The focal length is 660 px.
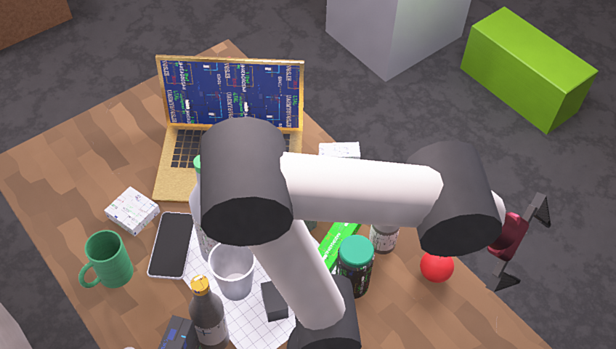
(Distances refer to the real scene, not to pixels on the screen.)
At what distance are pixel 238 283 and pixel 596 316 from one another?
1.334 m

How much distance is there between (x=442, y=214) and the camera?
2.572 feet

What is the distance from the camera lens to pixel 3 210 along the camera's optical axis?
87.96 inches

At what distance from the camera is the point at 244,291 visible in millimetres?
1270

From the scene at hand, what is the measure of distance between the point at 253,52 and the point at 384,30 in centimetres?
57.7

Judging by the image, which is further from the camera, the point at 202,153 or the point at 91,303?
the point at 91,303

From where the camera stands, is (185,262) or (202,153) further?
(185,262)

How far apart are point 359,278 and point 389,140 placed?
1272 millimetres

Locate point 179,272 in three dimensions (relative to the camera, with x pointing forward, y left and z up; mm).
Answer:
(1324, 260, -197)

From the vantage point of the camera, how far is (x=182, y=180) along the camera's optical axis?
57.26 inches

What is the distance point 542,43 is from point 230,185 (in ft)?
6.674

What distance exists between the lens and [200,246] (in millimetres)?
1310

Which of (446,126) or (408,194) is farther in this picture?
(446,126)

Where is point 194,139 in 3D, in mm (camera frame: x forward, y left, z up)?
(1522, 264, 80)

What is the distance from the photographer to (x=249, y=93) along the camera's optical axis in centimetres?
147.1

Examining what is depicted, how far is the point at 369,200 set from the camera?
772 mm

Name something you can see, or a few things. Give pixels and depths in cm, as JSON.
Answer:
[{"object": "block", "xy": [273, 302], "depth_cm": 124.9}, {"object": "cup", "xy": [232, 268], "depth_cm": 131.5}, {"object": "jar", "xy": [356, 262], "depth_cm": 119.0}, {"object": "mug", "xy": [110, 268], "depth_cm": 124.9}]

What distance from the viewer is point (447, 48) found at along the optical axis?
2741 millimetres
